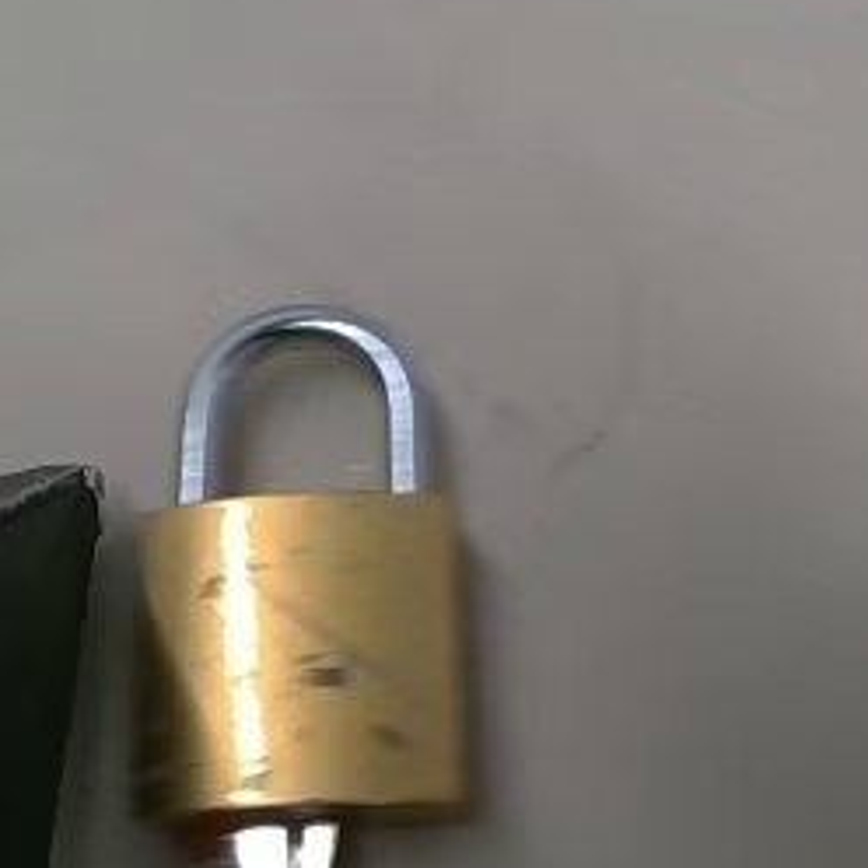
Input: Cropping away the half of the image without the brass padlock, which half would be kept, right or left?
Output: left
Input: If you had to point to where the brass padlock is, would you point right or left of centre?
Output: left
